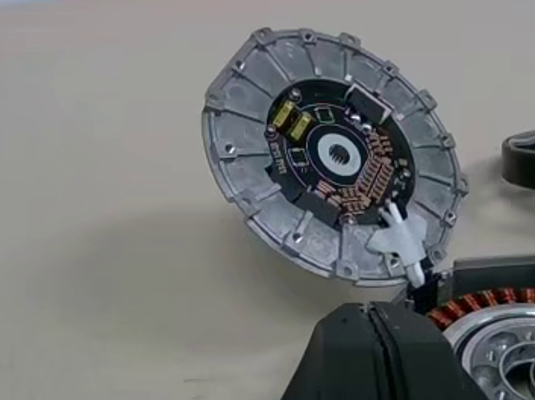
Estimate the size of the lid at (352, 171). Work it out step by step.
Actual span ≈ 8.3 cm
Endpoints: (225, 68), (445, 247)
Span in pixels = √((445 − 225)² + (247 − 68)²) = 284 px
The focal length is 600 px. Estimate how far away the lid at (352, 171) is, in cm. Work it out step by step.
Distance = focal length × actual span / span in pixels = 600 × 8.3 / 284 = 17.5 cm
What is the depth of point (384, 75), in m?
0.199
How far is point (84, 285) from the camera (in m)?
0.202
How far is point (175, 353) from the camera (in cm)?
18.4
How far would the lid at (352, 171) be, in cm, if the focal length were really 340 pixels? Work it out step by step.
Distance = focal length × actual span / span in pixels = 340 × 8.3 / 284 = 9.9 cm
